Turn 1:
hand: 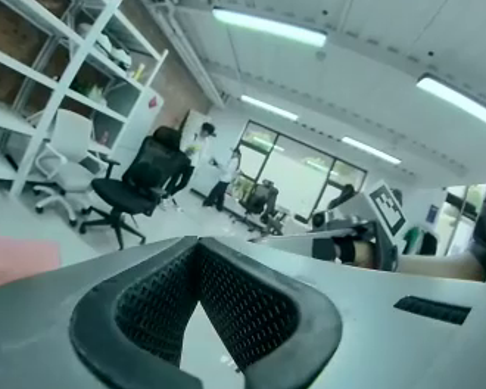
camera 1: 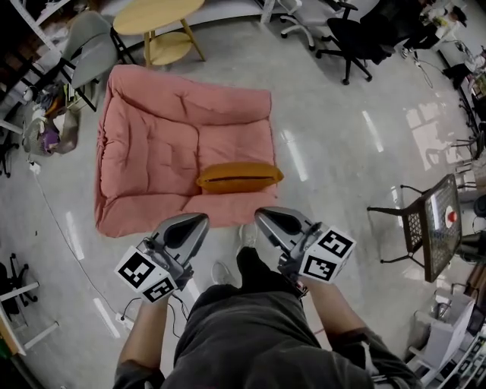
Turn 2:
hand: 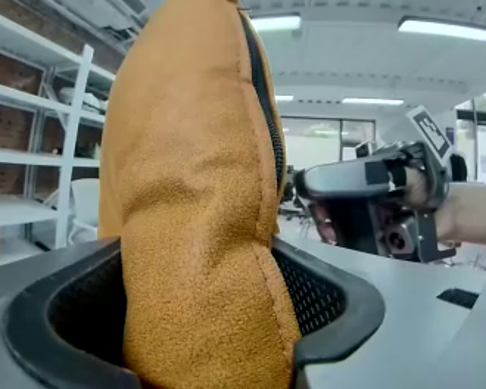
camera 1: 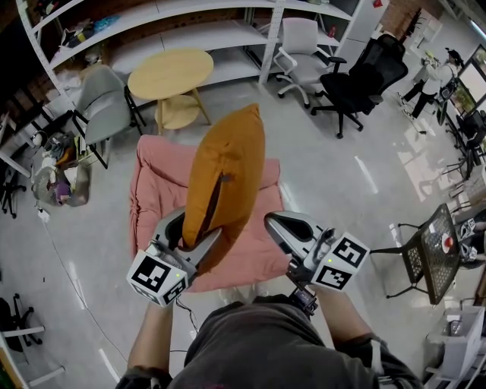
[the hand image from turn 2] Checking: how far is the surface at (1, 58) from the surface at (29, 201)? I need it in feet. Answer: Around 4ft.
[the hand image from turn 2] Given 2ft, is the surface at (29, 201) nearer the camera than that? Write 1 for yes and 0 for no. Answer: 0
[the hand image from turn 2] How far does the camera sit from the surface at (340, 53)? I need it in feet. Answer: Close to 9ft.
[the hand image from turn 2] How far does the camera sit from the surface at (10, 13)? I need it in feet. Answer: Roughly 3ft from the viewpoint.
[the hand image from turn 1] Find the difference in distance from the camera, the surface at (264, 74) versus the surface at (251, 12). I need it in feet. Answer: My estimate is 6ft.
